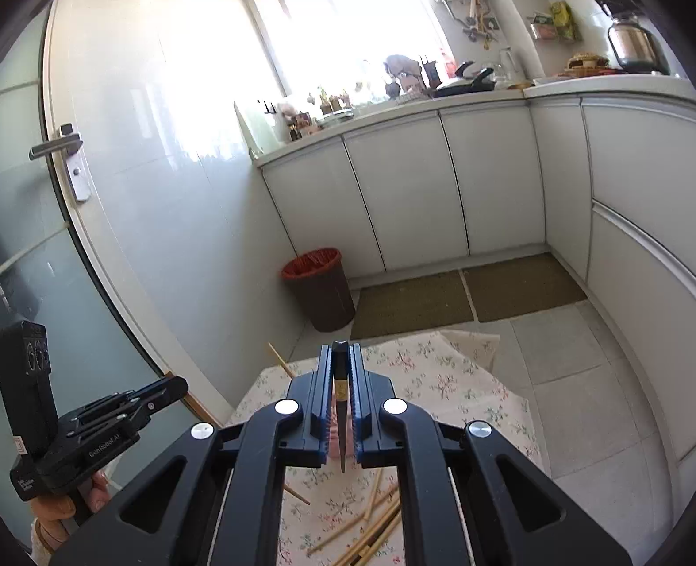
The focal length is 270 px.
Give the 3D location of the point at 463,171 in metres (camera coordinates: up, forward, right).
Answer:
(0.447, 0.962, 0.467)

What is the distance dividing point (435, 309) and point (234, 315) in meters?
0.759

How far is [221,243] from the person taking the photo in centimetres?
83.8

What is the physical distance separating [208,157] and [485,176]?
1059mm

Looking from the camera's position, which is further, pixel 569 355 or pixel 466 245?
pixel 466 245

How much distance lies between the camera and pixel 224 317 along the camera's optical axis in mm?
799

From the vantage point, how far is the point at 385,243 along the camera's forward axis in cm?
120.3

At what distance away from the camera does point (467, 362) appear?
0.477 m

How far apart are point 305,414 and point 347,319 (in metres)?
1.102

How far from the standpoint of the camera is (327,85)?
1.367m

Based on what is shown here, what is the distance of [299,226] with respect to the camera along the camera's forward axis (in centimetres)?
123.1

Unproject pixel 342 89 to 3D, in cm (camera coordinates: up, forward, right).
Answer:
(117.6, 136.0, -2.7)

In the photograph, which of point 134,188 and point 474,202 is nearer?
point 134,188

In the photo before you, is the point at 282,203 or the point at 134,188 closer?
the point at 134,188

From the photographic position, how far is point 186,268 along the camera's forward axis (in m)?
0.678

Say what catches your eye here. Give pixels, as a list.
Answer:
- black chopstick (341, 420)

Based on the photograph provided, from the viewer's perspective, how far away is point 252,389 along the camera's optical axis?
611 mm

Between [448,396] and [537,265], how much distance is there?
0.948m
